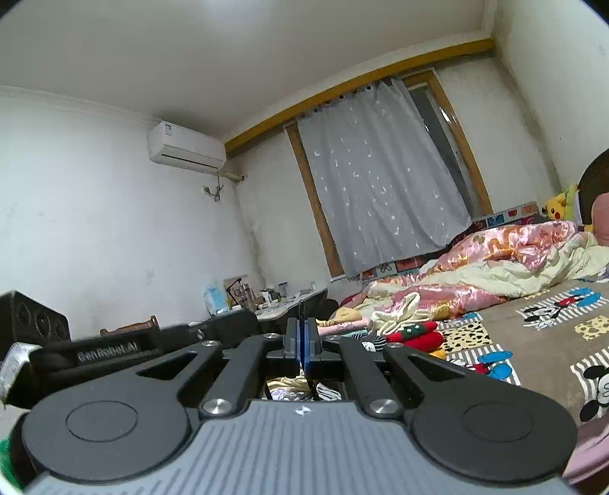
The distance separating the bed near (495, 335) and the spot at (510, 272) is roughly 0.46m.
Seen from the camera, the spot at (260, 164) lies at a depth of 2.83m.
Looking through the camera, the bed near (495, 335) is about 0.82m away.
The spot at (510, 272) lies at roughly 1.09m from the camera.
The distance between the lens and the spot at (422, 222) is 2.11m.
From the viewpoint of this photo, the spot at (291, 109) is 2.45m away.
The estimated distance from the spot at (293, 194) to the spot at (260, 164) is 0.52m.
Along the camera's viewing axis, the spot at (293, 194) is 2.70m out.
